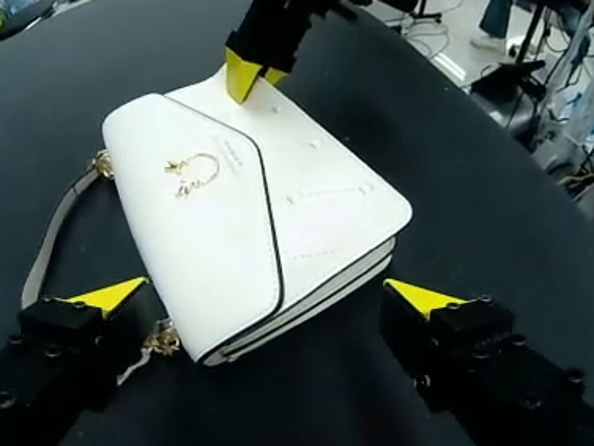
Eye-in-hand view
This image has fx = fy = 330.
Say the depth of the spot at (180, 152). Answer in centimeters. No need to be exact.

The camera sees the spot at (180, 152) at a depth of 19 cm.

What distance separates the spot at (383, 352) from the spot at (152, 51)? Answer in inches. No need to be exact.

The 3D distance between the spot at (383, 352) and the spot at (152, 51) comes to 16 in.

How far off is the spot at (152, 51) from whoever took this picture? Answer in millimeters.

In camera coordinates, the spot at (152, 51) has a depth of 340 mm.

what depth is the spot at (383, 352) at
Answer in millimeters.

The camera sees the spot at (383, 352) at a depth of 186 mm.

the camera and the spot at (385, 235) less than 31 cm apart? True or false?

True

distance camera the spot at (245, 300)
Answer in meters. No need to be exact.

The camera is separated from the spot at (245, 300) by 0.15 m.

